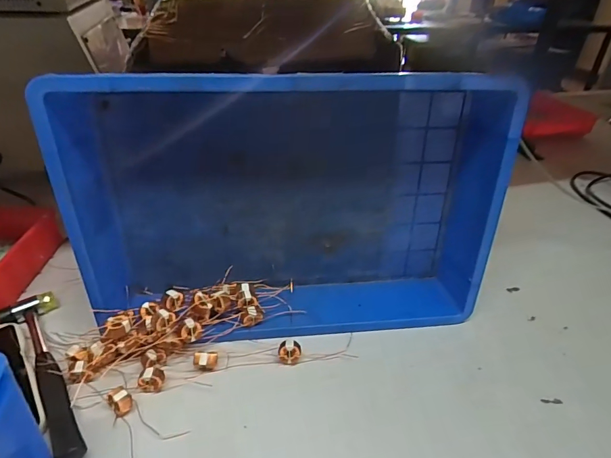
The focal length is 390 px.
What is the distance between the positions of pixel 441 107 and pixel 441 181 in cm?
8.9

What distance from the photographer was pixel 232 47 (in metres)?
0.444

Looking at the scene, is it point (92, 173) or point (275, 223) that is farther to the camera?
point (275, 223)

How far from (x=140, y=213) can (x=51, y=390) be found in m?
0.199

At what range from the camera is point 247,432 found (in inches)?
14.69

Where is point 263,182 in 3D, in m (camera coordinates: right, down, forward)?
(-0.048, -0.053, 0.444)

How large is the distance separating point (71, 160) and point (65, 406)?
233mm

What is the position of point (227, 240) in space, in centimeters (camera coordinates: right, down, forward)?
(-9.6, 1.4, 47.5)

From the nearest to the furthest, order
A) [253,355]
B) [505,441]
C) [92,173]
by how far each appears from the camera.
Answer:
1. [505,441]
2. [92,173]
3. [253,355]

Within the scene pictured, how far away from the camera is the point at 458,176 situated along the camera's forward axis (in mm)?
449

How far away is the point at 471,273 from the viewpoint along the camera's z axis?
450 mm

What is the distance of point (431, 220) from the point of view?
0.490 metres

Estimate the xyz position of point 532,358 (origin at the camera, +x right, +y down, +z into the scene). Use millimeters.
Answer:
(300, 171, 511)

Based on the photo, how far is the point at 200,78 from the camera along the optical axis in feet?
1.079

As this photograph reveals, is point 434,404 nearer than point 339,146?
Yes

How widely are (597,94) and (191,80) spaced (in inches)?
30.03

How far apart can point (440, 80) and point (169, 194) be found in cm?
30.5

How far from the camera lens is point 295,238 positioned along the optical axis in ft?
1.582

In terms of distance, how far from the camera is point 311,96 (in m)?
0.408

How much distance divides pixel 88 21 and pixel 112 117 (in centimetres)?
43.7

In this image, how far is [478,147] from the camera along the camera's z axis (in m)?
0.412

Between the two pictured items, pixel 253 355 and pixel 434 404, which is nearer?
pixel 434 404

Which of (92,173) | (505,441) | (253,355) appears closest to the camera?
(505,441)
